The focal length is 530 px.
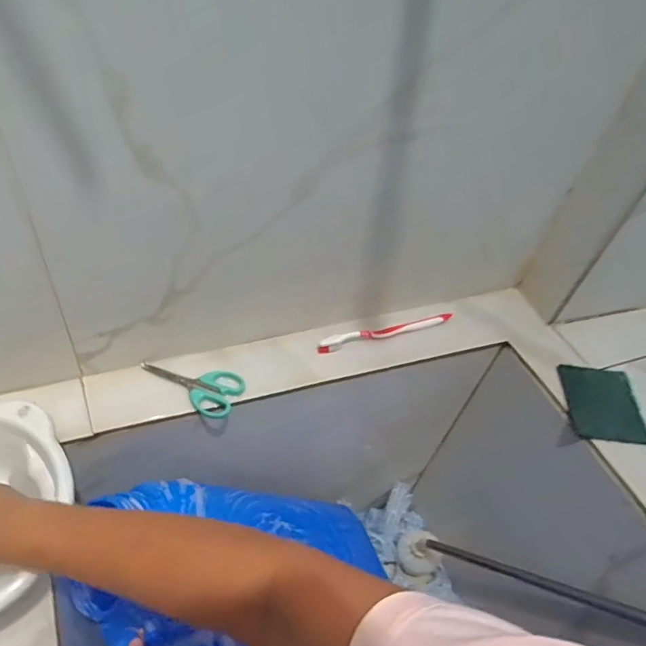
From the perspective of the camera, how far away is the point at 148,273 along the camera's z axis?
530mm

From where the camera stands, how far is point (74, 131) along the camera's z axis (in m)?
0.423

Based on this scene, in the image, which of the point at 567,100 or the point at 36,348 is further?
the point at 567,100

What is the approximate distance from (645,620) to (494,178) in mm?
549

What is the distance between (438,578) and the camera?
35.90 inches

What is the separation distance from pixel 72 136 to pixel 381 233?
32.0 cm

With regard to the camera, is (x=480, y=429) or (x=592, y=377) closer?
(x=592, y=377)

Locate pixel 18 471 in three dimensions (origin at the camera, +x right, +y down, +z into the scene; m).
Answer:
(-0.302, 0.145, 0.469)

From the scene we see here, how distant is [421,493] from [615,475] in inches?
15.16

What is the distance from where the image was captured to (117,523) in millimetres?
324

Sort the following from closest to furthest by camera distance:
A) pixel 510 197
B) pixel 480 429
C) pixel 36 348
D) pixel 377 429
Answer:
pixel 36 348, pixel 510 197, pixel 480 429, pixel 377 429

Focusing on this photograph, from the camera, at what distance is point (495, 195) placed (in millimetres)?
762

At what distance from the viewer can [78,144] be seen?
0.430 m

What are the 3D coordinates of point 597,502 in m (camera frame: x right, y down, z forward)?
(0.325, 0.221, 0.667)

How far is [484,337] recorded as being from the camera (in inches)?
29.83

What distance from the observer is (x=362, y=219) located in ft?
1.951

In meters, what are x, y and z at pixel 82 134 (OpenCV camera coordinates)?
(-0.193, -0.148, 0.427)

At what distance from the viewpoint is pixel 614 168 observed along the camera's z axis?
2.088 ft

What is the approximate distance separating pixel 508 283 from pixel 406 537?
466 millimetres

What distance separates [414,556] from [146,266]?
2.242 feet

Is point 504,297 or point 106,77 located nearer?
point 106,77

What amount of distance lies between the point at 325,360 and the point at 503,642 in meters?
0.469

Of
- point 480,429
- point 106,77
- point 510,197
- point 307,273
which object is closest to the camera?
point 106,77
